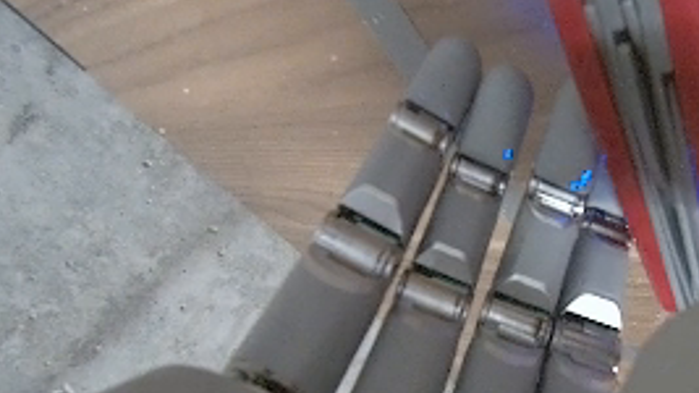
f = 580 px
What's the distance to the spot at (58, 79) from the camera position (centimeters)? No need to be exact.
37
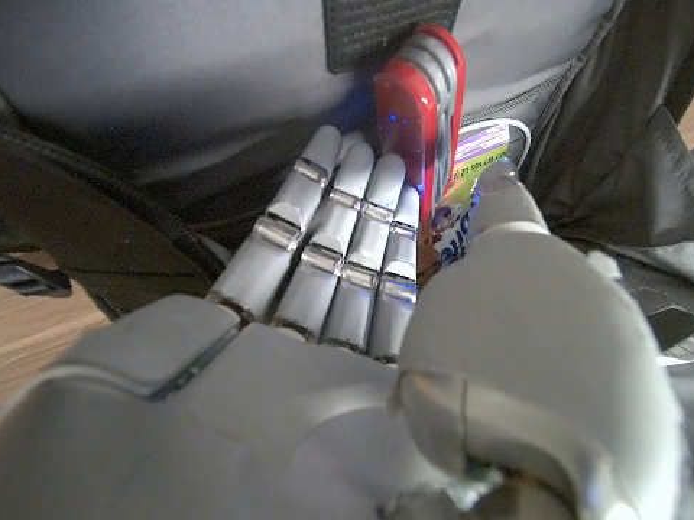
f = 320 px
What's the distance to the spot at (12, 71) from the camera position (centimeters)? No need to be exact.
10
